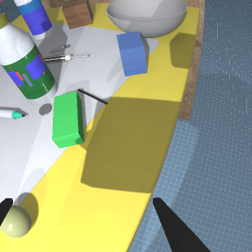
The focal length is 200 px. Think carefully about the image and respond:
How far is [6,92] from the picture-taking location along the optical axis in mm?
352

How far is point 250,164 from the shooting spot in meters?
0.875

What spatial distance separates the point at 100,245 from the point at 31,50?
263 mm

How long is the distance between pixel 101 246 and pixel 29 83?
0.243m

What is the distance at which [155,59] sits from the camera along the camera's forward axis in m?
0.337

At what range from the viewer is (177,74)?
1.017 ft

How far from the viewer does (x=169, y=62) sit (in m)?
0.329

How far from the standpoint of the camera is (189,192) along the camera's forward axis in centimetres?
84.8

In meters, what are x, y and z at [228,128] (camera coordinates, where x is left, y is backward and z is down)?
(-0.559, -1.002, 0.004)

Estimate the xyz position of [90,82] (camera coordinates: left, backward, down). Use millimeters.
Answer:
(57, -323, -72)

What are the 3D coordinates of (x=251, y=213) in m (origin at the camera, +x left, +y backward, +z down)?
(-0.593, -0.745, 0.373)

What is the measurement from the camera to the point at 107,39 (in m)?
0.394

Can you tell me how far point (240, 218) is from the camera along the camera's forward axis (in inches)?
29.24

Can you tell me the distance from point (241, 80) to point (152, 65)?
115.1 cm

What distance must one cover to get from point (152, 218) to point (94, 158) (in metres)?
0.680

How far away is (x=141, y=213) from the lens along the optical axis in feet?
0.659
